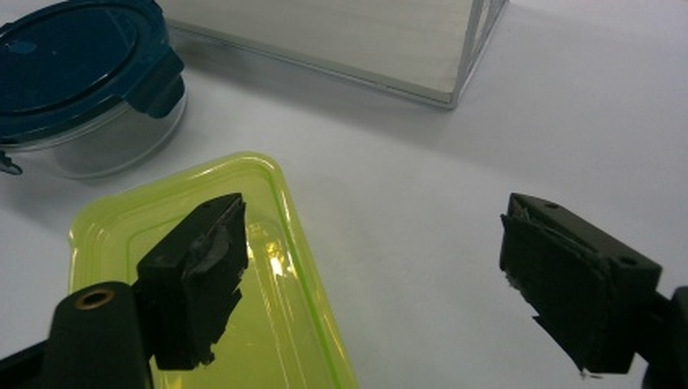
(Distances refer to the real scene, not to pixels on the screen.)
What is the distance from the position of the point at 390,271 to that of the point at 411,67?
163 millimetres

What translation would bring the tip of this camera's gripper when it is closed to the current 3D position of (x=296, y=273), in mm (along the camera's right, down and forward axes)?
(-36, 40, 94)

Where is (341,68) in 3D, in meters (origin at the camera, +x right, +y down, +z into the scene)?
(-0.001, -0.103, 0.289)

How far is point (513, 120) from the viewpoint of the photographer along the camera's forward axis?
0.256m

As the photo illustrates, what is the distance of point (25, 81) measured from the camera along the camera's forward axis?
0.218m

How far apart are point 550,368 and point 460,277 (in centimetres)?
6.0

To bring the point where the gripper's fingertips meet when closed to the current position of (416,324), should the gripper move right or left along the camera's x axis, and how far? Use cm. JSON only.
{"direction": "right", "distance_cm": 3.0}

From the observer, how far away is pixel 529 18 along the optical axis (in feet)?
1.035

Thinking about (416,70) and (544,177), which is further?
(416,70)

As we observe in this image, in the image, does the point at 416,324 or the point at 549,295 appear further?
the point at 416,324

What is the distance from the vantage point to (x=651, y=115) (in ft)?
0.814

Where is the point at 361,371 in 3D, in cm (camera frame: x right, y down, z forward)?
(0.9, 9.1, 18.0)

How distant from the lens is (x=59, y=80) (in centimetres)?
21.7

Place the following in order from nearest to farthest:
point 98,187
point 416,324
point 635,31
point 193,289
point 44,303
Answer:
point 193,289 → point 416,324 → point 44,303 → point 98,187 → point 635,31

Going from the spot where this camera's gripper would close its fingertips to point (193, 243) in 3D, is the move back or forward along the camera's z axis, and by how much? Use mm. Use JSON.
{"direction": "back", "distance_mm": 40}

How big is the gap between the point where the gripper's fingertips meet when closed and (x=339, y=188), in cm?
12.8

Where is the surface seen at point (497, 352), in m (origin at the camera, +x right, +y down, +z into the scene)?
(0.078, 0.081, 0.179)

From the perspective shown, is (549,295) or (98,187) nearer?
(549,295)

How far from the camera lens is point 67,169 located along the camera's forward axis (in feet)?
0.857

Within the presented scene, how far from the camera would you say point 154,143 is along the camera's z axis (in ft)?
0.877

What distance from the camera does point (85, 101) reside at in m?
0.205

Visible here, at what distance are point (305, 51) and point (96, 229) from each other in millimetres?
207

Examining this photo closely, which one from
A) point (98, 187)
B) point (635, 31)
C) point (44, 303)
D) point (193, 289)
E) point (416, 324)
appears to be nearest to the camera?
point (193, 289)

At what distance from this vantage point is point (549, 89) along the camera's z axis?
269mm

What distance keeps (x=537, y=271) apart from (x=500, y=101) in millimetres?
219

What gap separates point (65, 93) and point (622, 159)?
13.95 inches

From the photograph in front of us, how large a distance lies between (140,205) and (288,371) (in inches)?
4.62
